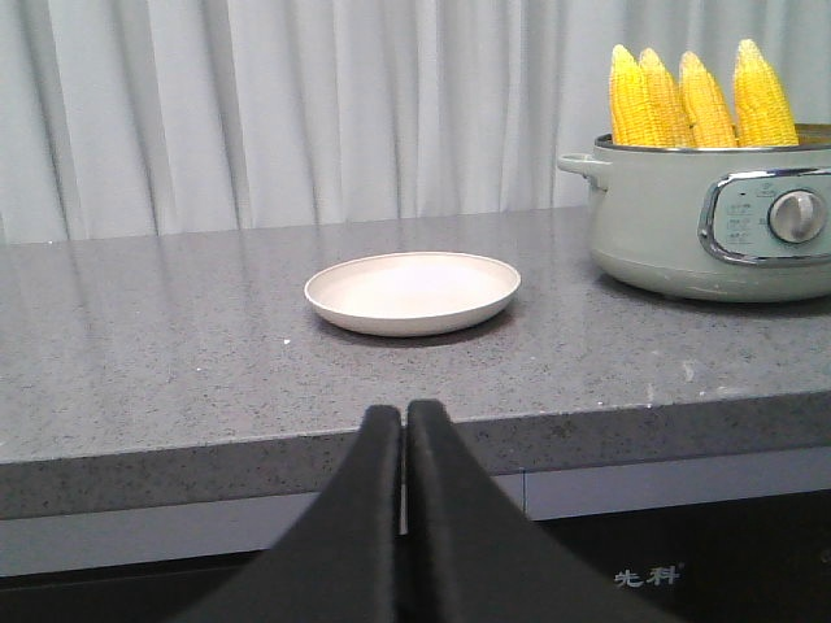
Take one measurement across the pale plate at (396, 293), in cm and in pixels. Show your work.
True size ≈ 18.8 cm
Edge pixels: (305, 293), (513, 293)
Size in pixels = 513 - 305 = 208 px
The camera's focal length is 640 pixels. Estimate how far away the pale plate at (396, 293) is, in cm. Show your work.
Depth = focal length · true size / size in pixels = 640 · 18.8 / 208 = 57.8 cm
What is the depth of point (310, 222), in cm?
101.3
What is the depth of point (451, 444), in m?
0.098
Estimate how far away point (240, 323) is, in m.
0.589
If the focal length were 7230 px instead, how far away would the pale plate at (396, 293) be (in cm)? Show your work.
Depth = focal length · true size / size in pixels = 7230 · 18.8 / 208 = 653.5 cm
